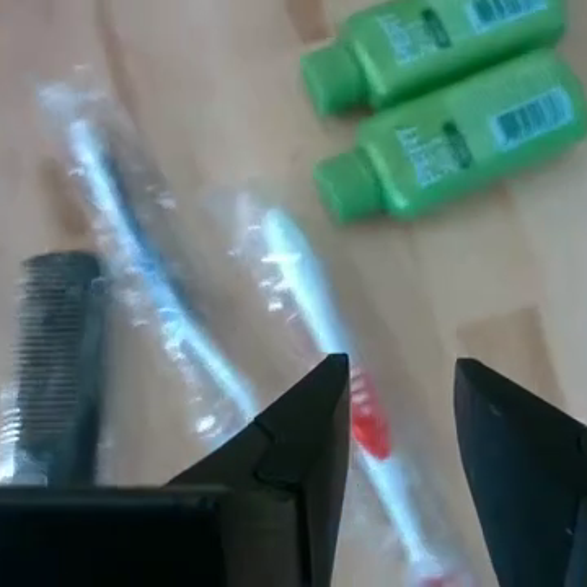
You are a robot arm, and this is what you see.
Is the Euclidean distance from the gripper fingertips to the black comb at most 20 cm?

Yes.

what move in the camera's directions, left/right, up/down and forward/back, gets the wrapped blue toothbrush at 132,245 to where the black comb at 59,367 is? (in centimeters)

2.1 cm to the left, 4.5 cm down, 1.2 cm back.

